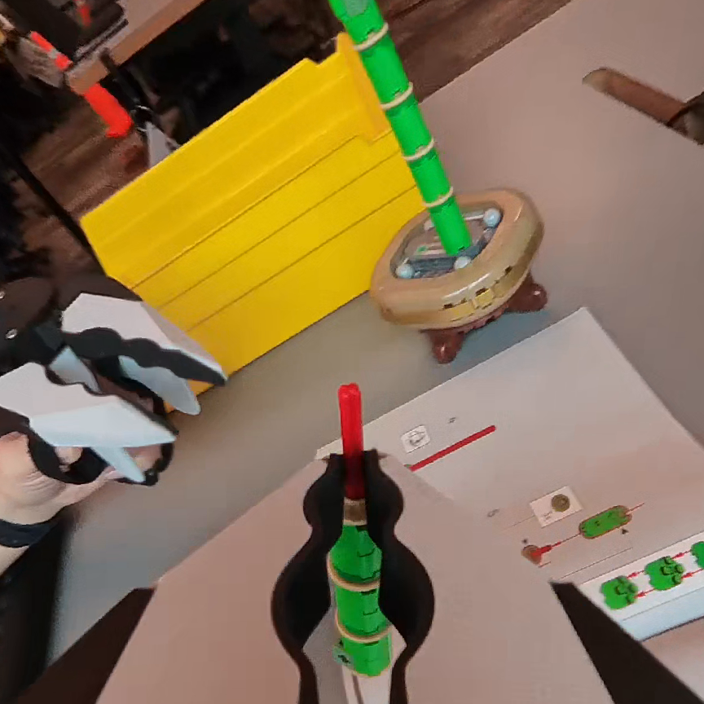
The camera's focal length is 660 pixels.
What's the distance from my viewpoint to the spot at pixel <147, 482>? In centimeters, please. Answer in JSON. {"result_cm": 33.1}
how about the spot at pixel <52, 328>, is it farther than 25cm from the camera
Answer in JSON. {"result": true}
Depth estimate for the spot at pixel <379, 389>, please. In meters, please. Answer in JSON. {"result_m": 0.420}
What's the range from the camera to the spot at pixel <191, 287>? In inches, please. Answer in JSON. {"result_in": 18.7}
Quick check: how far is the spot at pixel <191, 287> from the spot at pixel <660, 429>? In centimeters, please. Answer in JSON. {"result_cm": 31.7}
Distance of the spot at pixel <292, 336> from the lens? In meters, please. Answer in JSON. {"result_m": 0.521}
